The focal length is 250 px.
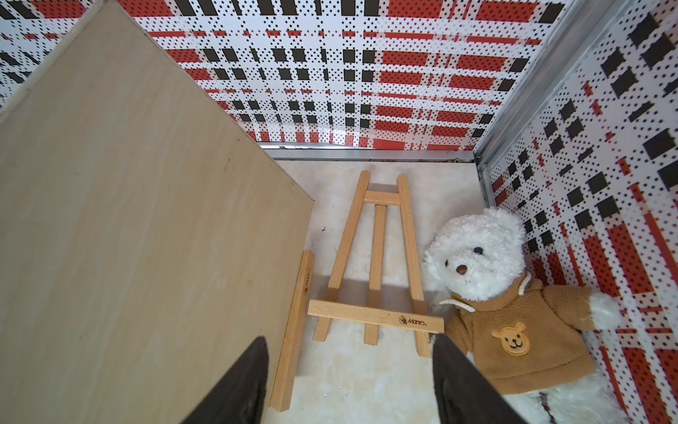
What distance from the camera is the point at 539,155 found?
39.9 centimetres

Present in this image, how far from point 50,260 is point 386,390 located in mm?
382

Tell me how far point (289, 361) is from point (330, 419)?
0.104 m

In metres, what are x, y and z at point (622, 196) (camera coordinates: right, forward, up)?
(0.318, 0.270, 0.016)

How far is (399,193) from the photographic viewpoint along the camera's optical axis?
1.463 ft

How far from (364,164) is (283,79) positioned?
209mm

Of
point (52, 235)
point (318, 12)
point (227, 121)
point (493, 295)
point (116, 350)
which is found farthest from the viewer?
point (318, 12)

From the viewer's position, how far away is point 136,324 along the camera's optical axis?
19.2cm

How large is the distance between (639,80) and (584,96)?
6.8 centimetres

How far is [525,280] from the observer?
32.4 centimetres

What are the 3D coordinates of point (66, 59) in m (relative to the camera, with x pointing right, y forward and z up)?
(-0.171, 0.162, 0.089)

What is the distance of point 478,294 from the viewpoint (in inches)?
12.79

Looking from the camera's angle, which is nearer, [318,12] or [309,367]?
[318,12]

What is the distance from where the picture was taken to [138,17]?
36.3cm

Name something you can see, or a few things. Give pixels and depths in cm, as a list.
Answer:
- standing board (140, 223): 19.6 cm
- teddy bear (482, 262): 32.5 cm
- easel (375, 262): 41.6 cm
- wooden ledge strip (295, 341): 34.5 cm
- bench (372, 378): 36.7 cm

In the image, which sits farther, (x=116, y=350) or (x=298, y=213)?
(x=298, y=213)

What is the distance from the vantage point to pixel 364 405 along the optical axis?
13.95 inches

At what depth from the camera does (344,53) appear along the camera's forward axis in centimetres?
39.2
